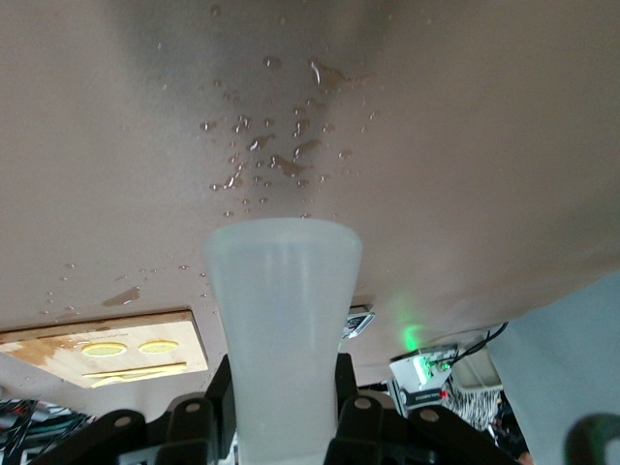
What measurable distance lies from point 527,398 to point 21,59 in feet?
7.279

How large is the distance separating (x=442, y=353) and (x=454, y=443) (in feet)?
4.023

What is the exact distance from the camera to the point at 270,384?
0.130m

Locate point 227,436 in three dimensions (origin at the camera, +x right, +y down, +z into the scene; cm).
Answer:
(-2.9, 6.9, 12.8)

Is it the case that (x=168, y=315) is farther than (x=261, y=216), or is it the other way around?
(x=168, y=315)

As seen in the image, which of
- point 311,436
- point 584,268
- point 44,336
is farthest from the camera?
point 584,268

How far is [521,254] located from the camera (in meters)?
0.587

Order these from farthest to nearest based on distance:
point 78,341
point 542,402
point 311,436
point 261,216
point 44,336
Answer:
point 542,402 > point 78,341 > point 44,336 > point 261,216 > point 311,436

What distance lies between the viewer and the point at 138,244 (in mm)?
355

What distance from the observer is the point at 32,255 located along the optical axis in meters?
0.337

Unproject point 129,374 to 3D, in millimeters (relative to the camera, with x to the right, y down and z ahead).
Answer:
(-342, 263, 696)

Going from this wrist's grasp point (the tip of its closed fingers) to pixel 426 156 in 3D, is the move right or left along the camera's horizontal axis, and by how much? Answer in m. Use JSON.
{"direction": "right", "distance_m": 0.108}

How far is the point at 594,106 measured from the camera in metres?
0.302

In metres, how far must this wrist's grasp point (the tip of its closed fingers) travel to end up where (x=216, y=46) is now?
0.169

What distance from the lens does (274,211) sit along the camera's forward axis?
350 millimetres

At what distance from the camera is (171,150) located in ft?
0.849

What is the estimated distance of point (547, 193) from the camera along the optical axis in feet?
1.381

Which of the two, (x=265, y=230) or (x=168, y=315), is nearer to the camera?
(x=265, y=230)

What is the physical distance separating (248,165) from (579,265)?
2.315ft

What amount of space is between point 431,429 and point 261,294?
0.068 m

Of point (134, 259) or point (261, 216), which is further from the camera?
point (134, 259)

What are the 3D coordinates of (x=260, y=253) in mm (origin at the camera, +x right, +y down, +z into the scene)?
(-18, 7, 133)

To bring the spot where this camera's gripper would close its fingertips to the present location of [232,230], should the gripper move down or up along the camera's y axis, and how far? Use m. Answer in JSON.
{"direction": "up", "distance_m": 0.061}

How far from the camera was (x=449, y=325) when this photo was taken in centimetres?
97.6

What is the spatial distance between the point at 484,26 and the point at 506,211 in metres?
0.276

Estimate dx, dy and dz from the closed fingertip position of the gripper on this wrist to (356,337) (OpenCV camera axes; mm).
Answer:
(117, 186, 725)

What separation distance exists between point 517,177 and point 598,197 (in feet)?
0.523
